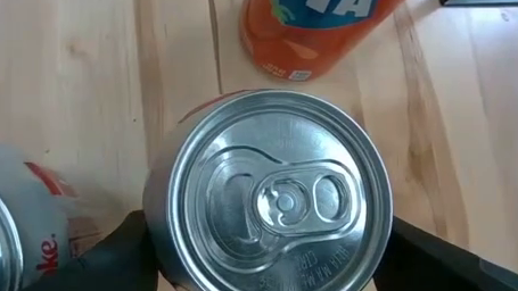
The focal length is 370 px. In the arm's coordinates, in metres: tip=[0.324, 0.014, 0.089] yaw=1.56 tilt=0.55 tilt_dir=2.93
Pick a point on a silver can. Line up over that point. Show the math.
Silver can: pixel (269, 204)
Spot straight below the gripper: (275, 230)
Error right in the picture ≈ -0.007 m
Error up in the picture ≈ 0.006 m
Picture right, in the arm's axes = (cos(yaw), sin(yaw)) = (cos(1.56), sin(1.56)) = (0.011, 1.000)
Picture up, in the arm's axes = (-sin(yaw), cos(yaw)) = (-1.000, 0.011)
Move = error right · picture right + error up · picture up = -0.007 · (0.011, 1.000) + 0.006 · (-1.000, 0.011) = (-0.006, -0.007) m
Goal = tip + move = (0.324, 0.014) + (-0.006, -0.007) = (0.318, 0.007) m
Distance to move = √((-0.006)² + (-0.007)²) = 0.009 m
Lined up before the move (within 0.02 m)? 0.009 < 0.02, so yes
